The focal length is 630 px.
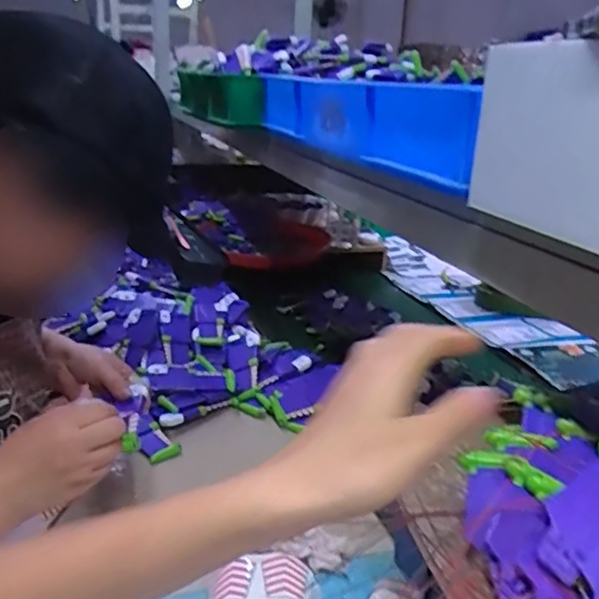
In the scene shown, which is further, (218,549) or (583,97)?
(583,97)

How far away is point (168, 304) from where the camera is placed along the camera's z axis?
3.299ft

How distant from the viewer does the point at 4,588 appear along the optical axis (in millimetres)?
259

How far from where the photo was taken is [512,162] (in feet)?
1.37

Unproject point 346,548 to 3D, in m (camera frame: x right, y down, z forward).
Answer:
(0.046, 0.243, 0.614)

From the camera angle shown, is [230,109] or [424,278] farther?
[424,278]

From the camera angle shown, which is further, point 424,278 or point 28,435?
point 424,278

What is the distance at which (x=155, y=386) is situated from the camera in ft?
2.77

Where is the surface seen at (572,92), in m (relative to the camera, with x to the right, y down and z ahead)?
(0.154, -0.116, 0.354)

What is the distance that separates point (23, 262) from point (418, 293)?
2.977ft

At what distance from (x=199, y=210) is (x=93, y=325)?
68.1 cm

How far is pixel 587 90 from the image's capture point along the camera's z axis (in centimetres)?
34.3

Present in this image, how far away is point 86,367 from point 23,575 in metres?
0.47

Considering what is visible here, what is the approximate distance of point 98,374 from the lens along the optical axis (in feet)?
2.35

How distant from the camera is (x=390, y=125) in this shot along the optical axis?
61.2cm

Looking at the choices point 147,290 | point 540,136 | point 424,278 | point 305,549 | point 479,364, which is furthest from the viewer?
point 424,278

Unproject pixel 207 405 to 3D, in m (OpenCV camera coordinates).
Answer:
(-0.125, 0.143, 0.852)

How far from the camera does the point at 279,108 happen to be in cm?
83.0

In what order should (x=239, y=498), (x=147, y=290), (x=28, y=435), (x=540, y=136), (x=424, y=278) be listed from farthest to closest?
(x=424, y=278)
(x=147, y=290)
(x=28, y=435)
(x=540, y=136)
(x=239, y=498)

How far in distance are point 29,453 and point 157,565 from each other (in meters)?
0.30

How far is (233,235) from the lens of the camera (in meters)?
1.42

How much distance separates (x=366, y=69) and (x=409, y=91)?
0.45 m

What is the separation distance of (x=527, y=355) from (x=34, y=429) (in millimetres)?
805
